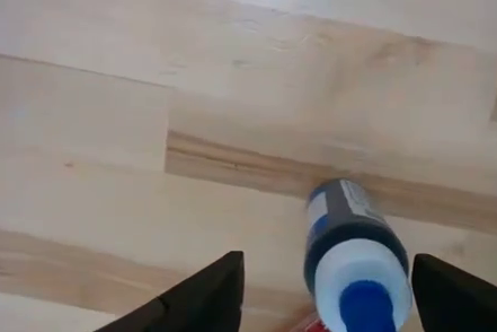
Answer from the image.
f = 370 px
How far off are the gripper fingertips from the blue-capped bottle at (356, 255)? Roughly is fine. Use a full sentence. Measured from the fingertips, the blue-capped bottle at (356, 255) is 1 centimeter away.
